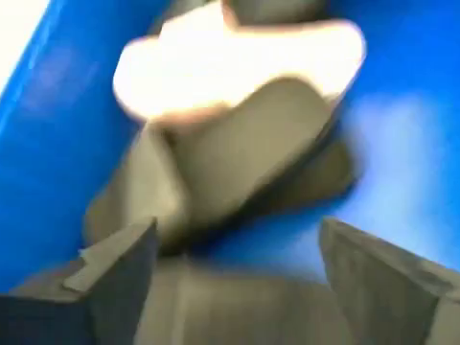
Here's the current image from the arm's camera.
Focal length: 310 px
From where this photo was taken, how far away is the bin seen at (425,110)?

28.6cm

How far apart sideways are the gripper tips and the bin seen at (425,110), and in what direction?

18.9cm right

